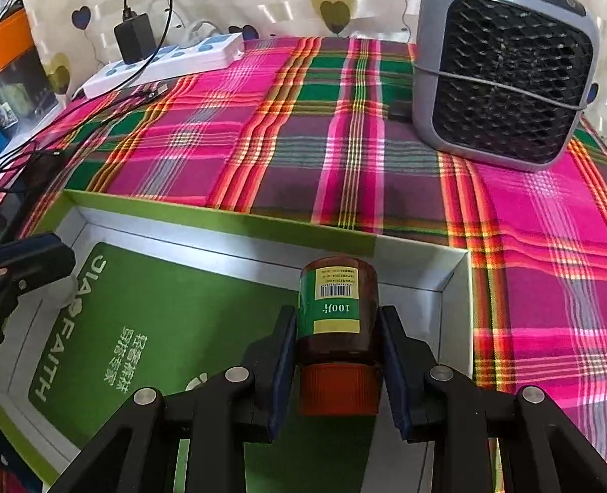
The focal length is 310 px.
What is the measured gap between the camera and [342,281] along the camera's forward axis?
0.11 m

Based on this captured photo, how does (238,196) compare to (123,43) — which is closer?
(238,196)

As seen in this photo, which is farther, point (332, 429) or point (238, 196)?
point (238, 196)

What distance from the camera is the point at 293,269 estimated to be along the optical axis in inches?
5.84

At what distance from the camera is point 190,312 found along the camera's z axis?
0.14m

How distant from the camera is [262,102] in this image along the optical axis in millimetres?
254

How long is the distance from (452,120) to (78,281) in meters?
0.25

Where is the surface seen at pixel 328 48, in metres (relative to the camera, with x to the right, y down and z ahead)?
(0.025, -0.246, 0.329)

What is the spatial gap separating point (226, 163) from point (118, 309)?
0.12 meters

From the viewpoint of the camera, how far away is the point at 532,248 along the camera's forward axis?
0.14m

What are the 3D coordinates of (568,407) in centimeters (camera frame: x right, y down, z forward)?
(12.1, 7.9, 9.0)

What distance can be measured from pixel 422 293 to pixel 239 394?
96 millimetres

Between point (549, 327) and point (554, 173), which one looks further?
point (554, 173)

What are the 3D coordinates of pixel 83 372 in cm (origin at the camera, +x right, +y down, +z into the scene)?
(-11.9, 6.7, 12.5)

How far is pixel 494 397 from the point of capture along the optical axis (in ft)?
0.21

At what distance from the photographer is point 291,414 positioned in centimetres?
11.1

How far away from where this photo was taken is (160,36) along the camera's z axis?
36.8cm

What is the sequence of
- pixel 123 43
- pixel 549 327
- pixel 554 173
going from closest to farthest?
pixel 549 327, pixel 554 173, pixel 123 43

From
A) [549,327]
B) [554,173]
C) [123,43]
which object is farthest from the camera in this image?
[123,43]

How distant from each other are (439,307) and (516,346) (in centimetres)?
4.4

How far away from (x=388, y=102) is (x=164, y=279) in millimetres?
216

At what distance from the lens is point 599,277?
124mm
